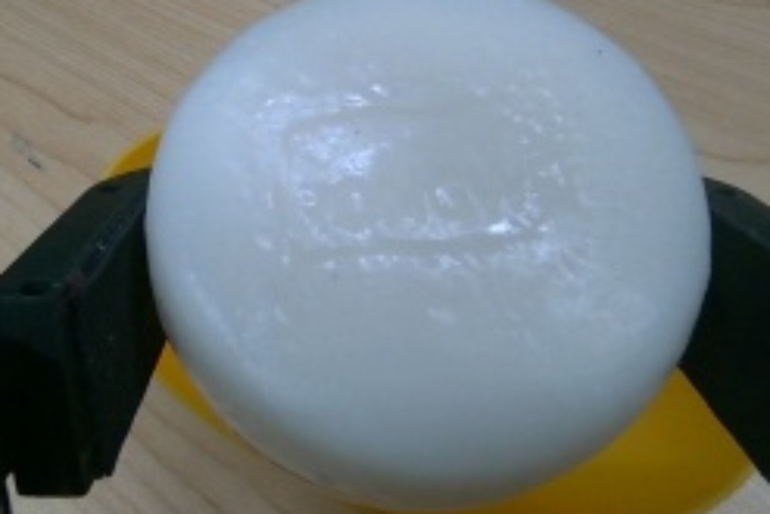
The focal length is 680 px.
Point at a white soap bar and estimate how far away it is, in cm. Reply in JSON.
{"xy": [428, 222], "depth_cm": 7.1}
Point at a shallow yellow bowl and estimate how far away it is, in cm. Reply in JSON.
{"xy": [671, 465], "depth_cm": 10.7}
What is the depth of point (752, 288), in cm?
7.7
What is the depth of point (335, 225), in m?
0.072
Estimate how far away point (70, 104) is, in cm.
22.0
